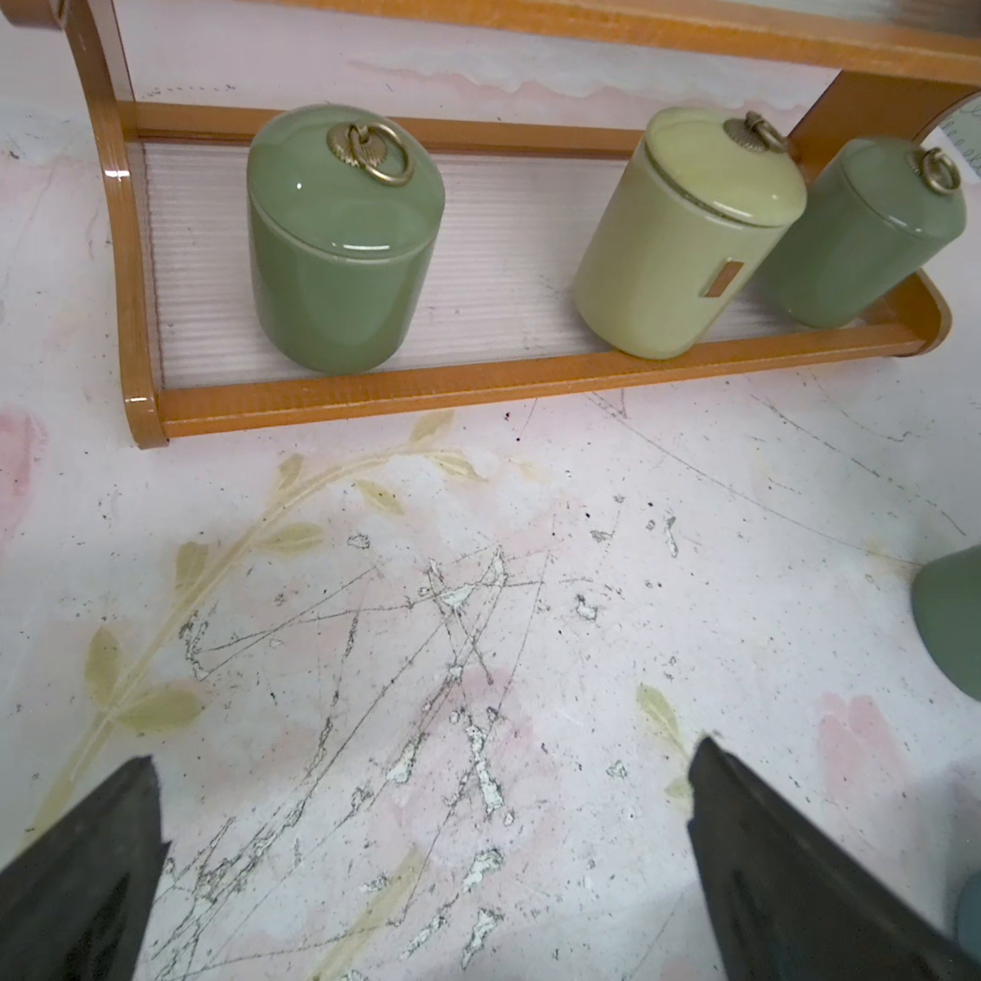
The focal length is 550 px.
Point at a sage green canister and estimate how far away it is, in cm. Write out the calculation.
Location: (339, 175)
Opposite edges: (249, 239), (434, 239)
Span in the image = 434 - 249 = 185 px
Real span: about 6.8 cm
Depth = focal length * real span / span in the image = 550 * 6.8 / 185 = 20.2 cm
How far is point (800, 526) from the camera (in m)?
0.314
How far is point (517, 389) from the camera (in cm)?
27.6
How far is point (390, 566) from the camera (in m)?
0.249
